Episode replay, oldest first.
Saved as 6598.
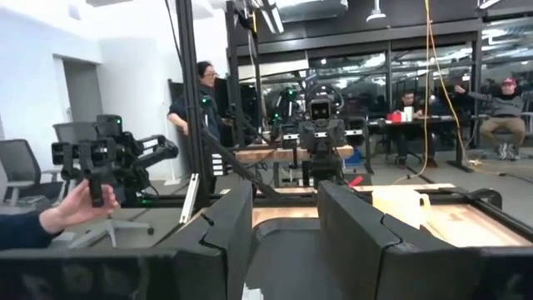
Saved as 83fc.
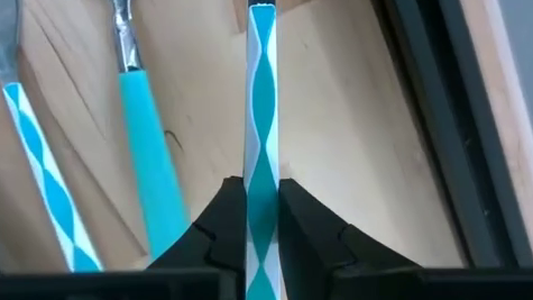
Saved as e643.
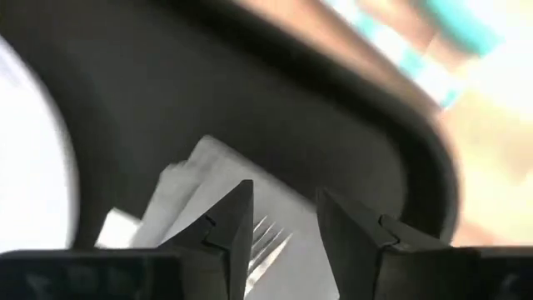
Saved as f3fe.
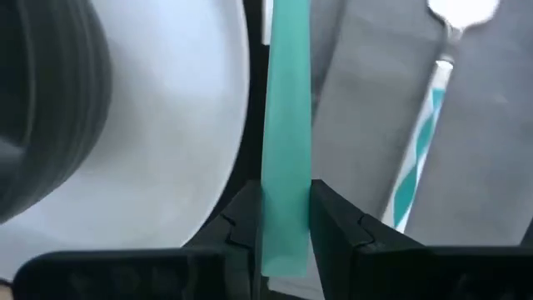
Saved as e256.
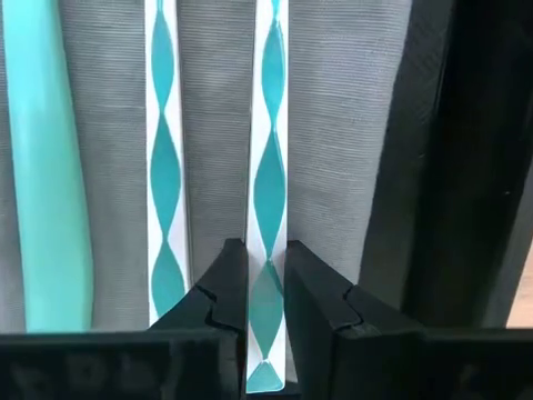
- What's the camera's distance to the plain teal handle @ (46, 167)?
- 95 millimeters
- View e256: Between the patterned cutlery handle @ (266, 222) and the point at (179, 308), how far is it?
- 46 millimeters
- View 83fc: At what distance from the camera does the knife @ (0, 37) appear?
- 131 millimeters
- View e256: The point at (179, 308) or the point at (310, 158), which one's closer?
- The point at (179, 308)
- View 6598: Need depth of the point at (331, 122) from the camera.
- 573 millimeters
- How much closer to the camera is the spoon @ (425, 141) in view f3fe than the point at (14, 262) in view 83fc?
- 27 millimeters
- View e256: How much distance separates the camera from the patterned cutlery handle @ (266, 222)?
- 105 millimeters
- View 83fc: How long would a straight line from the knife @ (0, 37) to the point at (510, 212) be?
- 221 millimeters
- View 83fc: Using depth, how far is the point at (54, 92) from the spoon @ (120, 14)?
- 45 millimeters
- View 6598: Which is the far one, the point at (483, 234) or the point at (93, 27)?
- The point at (93, 27)
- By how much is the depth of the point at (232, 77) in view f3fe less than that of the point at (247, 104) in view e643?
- 40 millimeters
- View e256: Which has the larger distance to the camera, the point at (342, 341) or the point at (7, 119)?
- The point at (7, 119)
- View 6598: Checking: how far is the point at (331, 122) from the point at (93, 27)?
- 4113 millimeters
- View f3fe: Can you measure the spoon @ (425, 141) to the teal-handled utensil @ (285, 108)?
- 85 millimeters
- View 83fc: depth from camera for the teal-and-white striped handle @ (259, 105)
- 102 millimeters
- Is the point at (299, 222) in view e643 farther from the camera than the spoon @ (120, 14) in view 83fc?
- Yes
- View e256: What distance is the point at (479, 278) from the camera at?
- 120 millimeters
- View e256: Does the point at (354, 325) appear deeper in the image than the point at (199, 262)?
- No
